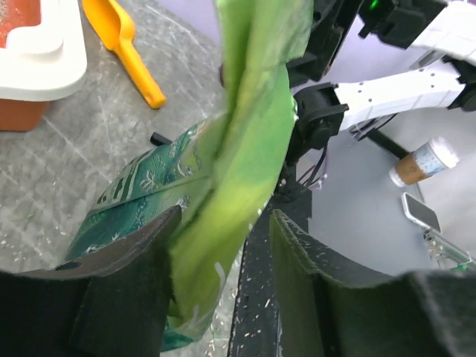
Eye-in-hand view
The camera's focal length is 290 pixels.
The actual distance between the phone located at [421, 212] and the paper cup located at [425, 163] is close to 131 mm.
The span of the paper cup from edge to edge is 73 mm.
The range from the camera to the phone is 758 mm.
